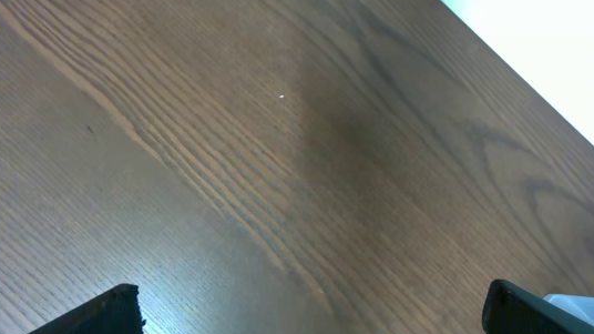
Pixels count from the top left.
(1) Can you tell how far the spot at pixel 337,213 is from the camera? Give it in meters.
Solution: around 0.368 meters
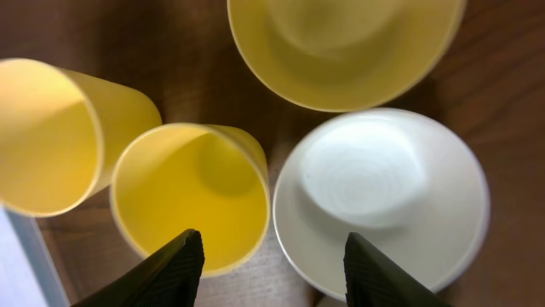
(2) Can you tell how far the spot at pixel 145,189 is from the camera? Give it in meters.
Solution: around 0.152 meters
